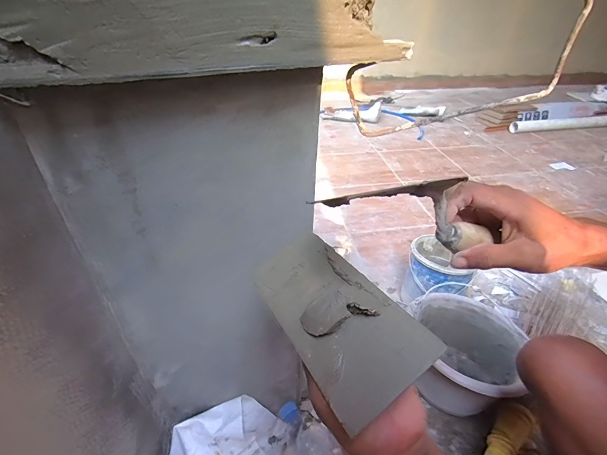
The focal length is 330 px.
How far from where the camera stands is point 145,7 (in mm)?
229

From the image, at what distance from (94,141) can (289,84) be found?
0.616 feet

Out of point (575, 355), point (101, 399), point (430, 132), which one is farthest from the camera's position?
point (430, 132)

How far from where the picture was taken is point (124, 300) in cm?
41.5

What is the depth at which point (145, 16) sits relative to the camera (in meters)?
0.231

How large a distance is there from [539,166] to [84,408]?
2.090 m

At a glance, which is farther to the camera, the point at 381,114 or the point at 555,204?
the point at 381,114

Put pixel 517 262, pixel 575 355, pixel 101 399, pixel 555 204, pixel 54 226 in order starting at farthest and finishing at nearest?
pixel 555 204
pixel 575 355
pixel 101 399
pixel 54 226
pixel 517 262

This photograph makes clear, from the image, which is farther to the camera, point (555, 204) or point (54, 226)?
point (555, 204)

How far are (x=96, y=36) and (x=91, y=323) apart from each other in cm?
30.2

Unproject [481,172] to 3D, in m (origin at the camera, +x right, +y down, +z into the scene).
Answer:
(0.933, -0.291, 1.714)

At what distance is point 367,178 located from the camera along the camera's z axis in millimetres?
1661

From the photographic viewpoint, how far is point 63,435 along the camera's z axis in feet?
0.984

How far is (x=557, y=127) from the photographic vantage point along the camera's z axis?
2.059 m

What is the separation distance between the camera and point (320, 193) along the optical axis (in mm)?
1539

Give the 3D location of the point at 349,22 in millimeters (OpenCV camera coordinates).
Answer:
(37, -165, 262)

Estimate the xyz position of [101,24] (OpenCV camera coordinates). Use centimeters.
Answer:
(-14.1, -14.2, 22.8)

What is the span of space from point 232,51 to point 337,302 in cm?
21.2

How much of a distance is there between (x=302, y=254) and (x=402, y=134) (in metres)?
1.976

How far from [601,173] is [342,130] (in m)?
1.373

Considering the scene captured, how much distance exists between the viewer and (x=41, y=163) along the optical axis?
0.301 meters

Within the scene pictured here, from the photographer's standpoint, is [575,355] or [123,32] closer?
[123,32]

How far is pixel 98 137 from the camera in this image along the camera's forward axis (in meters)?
0.299
